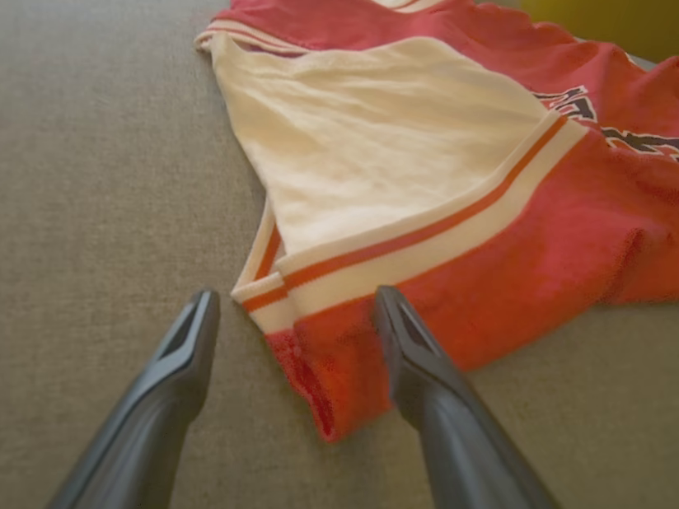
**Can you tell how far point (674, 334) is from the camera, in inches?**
6.8 inches

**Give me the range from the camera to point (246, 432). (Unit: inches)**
3.9 inches

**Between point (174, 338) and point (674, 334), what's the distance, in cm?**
19.5 centimetres

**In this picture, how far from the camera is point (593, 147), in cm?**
18.2 centimetres

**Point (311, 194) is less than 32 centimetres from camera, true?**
yes

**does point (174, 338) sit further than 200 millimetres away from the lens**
no

